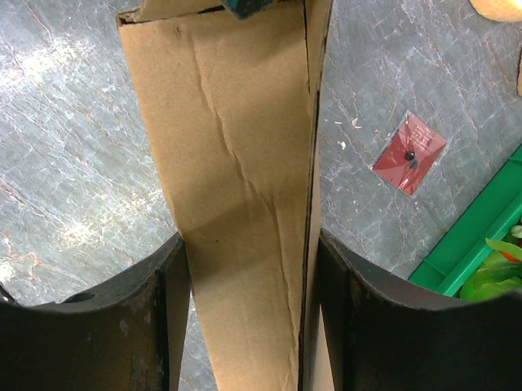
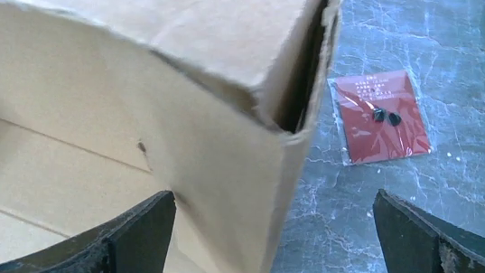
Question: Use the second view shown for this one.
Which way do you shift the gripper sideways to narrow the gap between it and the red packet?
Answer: Right

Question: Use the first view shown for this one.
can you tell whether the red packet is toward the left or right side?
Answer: Right

